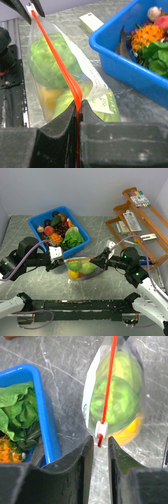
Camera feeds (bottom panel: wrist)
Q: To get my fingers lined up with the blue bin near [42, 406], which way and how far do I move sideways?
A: It comes to 138 millimeters to the left.
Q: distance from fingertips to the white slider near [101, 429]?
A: I estimate 10 millimeters.
